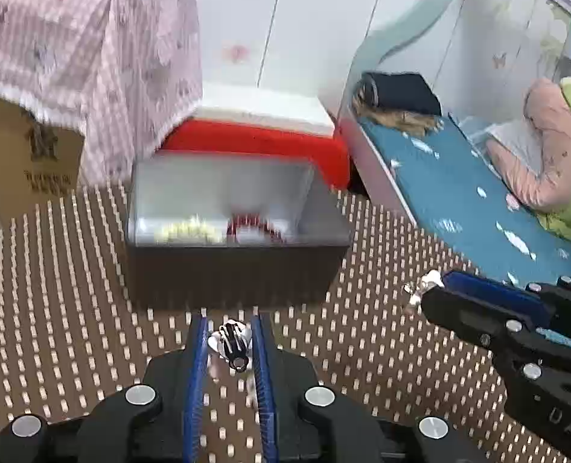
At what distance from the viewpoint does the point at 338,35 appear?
1414mm

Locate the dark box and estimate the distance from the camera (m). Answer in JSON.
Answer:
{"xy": [237, 274], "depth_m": 0.234}

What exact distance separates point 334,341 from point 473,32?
5.726 feet

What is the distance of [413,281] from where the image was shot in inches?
12.95

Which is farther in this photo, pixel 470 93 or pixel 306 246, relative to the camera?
pixel 470 93

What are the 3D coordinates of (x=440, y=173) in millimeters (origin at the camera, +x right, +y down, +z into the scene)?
(539, -195, 1206)

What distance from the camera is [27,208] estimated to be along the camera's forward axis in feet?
3.094

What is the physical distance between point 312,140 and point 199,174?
1.109m

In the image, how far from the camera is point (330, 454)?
0.064 m

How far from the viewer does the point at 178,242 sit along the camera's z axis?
20.5 cm

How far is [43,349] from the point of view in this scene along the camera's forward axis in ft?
0.637

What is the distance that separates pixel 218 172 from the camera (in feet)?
0.943

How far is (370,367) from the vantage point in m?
0.250

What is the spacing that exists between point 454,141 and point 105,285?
1568 millimetres

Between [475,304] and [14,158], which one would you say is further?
[14,158]

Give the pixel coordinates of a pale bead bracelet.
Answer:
(185, 229)

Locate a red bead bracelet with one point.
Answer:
(259, 225)

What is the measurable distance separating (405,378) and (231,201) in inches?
7.81

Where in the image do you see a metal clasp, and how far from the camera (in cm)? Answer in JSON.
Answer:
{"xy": [231, 345], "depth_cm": 13.0}

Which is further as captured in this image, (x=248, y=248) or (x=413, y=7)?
(x=413, y=7)

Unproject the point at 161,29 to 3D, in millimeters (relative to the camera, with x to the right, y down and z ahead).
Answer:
(-349, -603, 947)
